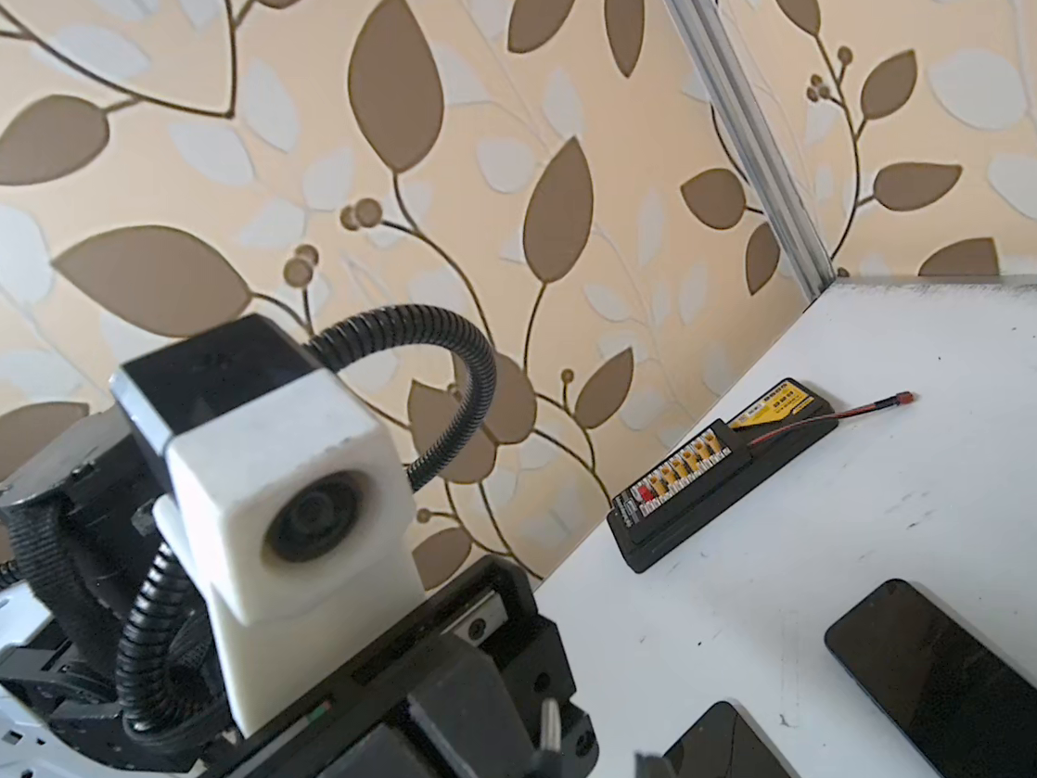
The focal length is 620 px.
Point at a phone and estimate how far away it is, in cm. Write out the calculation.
Location: (993, 735)
Edges: (908, 737), (997, 658)
Apparent size = √((997 − 908)² + (737 − 658)²) = 119 px
True size ≈ 7.0 cm
Depth = focal length × true size ÷ apparent size = 620 × 7.0 ÷ 119 = 36.5 cm
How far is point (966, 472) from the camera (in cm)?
48.9
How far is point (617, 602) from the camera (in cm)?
62.8
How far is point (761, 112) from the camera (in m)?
0.759
